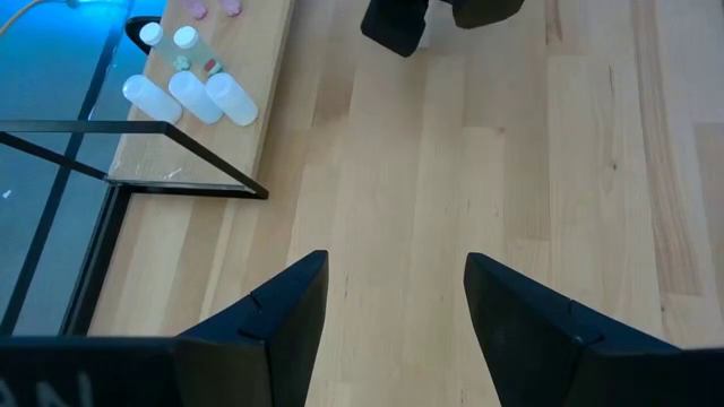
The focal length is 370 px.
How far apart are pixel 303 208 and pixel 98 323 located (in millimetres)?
290

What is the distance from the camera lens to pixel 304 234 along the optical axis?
427 mm

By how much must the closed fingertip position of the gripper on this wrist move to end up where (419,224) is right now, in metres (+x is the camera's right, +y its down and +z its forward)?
(0.049, 0.000, 0.296)

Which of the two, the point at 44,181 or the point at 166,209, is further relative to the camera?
the point at 44,181

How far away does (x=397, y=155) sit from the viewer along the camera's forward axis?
1.428 ft

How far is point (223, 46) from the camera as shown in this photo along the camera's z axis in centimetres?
47.8

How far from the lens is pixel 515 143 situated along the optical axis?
1.350 feet

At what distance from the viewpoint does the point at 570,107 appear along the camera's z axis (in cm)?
41.1

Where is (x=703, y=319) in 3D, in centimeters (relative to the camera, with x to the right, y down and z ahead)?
(30.7, 10.2, 32.9)

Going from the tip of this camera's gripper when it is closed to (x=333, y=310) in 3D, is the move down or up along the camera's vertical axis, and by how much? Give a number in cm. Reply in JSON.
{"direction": "down", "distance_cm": 9.3}

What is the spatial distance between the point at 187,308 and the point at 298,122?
0.26m

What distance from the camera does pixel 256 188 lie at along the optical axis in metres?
0.42

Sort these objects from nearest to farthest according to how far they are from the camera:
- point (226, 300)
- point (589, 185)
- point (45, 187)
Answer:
point (589, 185) < point (226, 300) < point (45, 187)

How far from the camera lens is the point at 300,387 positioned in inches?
3.14

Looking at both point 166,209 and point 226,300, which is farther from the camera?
point 166,209

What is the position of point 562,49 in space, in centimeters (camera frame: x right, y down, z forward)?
(23.7, -18.9, 43.5)

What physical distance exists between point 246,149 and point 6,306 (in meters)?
1.79

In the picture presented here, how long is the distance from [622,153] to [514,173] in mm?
113

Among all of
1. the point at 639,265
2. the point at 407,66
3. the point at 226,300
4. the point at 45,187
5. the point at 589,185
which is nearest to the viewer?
the point at 639,265

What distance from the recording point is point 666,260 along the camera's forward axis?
1.142 ft

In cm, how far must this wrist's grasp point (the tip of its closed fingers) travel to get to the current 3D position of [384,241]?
29.8

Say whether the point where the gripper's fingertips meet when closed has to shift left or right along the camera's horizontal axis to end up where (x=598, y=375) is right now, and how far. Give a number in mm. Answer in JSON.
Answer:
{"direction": "right", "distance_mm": 24}

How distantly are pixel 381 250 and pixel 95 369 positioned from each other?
1.225ft

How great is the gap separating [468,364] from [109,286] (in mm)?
439

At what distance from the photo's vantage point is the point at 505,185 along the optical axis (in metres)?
0.40

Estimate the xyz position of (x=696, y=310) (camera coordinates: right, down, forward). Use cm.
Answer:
(30.4, 9.5, 33.2)

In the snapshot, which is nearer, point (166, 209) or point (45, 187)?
point (166, 209)
